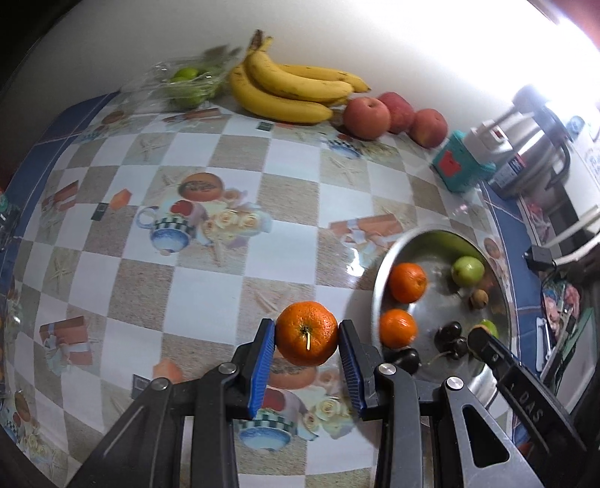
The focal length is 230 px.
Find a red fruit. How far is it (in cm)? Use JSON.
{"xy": [401, 110], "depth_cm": 30.1}
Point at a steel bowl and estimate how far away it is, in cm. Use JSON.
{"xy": [430, 246], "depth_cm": 24.5}
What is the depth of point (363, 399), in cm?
6.4
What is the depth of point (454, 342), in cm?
20.8
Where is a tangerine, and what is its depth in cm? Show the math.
Pixel: (305, 327)
Opposite edges: (306, 301), (306, 366)
Size in pixels = 366 − 301 = 65 px
True size ≈ 3.5 cm
Distance from the camera = focal length × true size ÷ size in pixels = 230 × 3.5 ÷ 65 = 12.4 cm
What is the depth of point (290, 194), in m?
0.245
